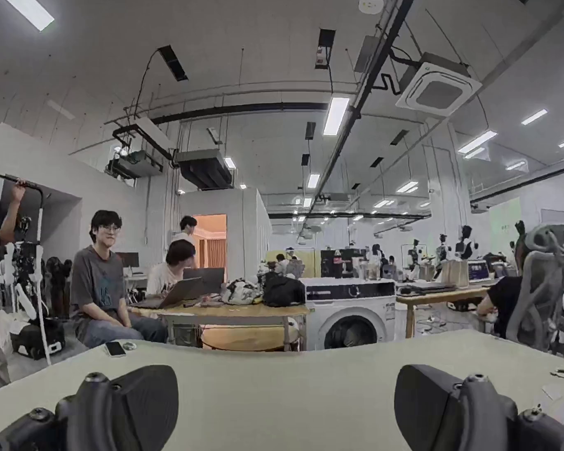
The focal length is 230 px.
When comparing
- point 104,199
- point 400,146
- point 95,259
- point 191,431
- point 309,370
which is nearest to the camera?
point 191,431

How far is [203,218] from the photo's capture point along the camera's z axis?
637.2cm

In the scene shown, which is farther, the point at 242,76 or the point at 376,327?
the point at 242,76

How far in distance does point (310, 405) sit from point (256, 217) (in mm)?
6100

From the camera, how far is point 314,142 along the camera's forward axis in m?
7.715

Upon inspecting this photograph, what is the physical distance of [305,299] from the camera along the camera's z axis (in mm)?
1326

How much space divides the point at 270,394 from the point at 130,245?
5722 mm

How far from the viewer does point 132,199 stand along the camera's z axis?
5305 millimetres

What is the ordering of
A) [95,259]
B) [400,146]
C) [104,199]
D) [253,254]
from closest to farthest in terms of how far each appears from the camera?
[95,259]
[104,199]
[253,254]
[400,146]

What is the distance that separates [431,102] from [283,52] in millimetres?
3072

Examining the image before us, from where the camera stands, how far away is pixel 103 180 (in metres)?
4.339

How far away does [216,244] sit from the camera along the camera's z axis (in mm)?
6308

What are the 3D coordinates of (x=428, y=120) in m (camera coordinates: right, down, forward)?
(4.359, -3.316, 5.818)

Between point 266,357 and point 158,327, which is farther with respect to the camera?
point 158,327

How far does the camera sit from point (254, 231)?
6.425 meters

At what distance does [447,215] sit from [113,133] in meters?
8.262

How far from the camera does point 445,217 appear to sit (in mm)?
5494

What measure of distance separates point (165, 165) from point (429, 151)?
24.956ft

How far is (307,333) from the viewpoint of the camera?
1.287 meters

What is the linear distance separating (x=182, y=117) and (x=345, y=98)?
9.389ft

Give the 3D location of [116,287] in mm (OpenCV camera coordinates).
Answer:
(-1161, 398, 1337)

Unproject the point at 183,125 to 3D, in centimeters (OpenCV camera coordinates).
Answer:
(-279.8, -294.4, 606.6)

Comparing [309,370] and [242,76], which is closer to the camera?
[309,370]
